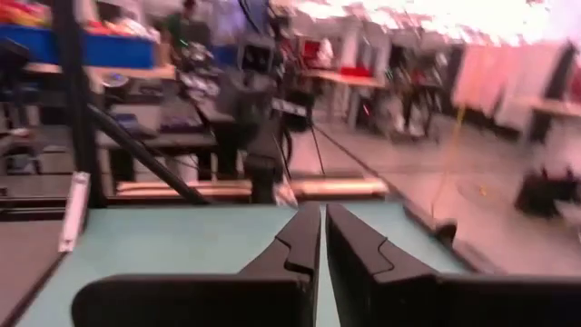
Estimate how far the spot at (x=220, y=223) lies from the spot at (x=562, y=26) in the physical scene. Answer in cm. 418.9 centimeters
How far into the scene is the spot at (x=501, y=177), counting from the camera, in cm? 291.0 centimeters
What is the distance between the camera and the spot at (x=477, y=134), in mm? 3483 millimeters
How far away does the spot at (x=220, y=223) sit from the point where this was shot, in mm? 651 millimeters
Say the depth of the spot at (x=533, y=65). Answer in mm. 2933 millimeters
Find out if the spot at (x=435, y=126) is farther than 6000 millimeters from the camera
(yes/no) no
